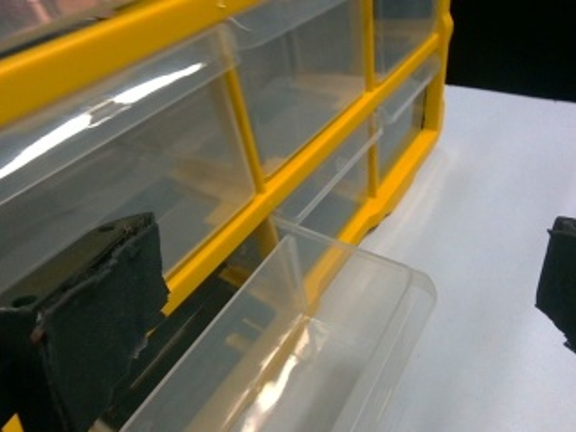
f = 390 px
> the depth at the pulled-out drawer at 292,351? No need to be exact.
26 cm
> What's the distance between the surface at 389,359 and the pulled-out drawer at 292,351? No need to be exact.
13 cm
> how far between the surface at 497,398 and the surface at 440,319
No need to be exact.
6 cm
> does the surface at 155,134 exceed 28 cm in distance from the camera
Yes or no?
no
